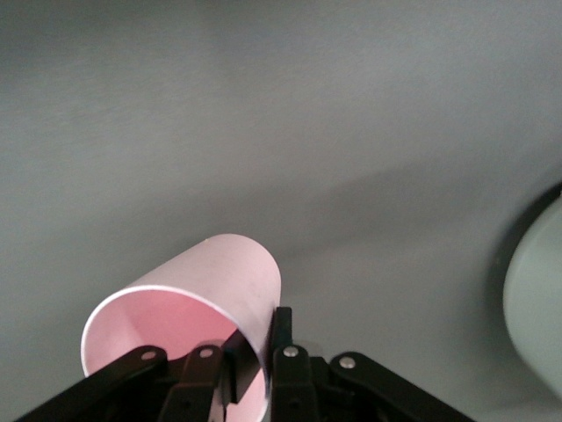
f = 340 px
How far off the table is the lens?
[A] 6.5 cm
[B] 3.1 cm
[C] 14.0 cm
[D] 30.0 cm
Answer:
[D] 30.0 cm
